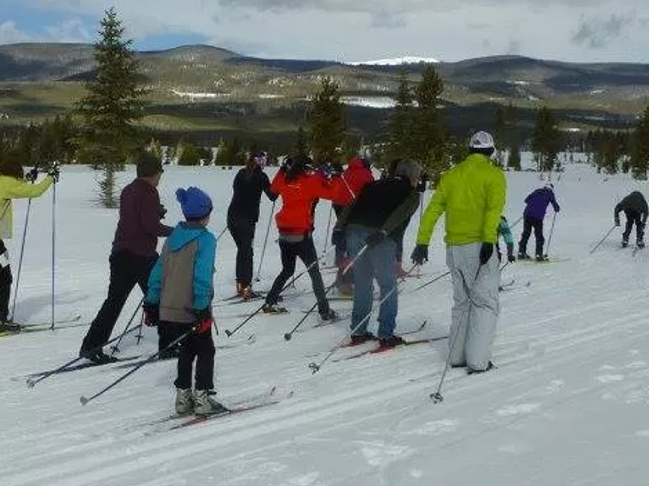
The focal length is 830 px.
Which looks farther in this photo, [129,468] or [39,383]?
[39,383]

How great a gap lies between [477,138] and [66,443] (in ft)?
15.8

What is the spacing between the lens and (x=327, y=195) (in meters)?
12.0

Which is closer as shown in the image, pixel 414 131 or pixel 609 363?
pixel 609 363

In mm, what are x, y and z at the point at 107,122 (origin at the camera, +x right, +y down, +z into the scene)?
(-9944, -5516, 37006)

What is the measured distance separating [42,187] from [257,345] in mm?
3088

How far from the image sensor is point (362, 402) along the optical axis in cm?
697

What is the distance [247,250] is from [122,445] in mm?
7257

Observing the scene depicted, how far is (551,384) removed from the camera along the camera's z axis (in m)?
7.68

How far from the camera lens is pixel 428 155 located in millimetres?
63921

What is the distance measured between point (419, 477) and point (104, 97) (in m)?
34.2

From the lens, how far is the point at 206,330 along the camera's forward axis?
659 cm

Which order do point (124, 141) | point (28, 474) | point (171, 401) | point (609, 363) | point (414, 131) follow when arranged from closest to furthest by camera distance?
1. point (28, 474)
2. point (171, 401)
3. point (609, 363)
4. point (124, 141)
5. point (414, 131)

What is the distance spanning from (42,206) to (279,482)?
28.1m

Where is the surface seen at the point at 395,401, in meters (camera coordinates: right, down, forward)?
(0.57, 1.31, 7.02)

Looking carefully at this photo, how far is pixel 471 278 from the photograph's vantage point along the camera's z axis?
8.16 m

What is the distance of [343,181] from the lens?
12.4m

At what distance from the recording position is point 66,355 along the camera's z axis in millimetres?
8941

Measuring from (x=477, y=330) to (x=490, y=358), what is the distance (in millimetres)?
544

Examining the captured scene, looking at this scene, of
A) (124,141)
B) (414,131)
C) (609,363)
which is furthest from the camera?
(414,131)

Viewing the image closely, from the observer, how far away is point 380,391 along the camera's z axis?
7.35 m

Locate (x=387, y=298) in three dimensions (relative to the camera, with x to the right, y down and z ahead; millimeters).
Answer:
(659, 619, 9320)
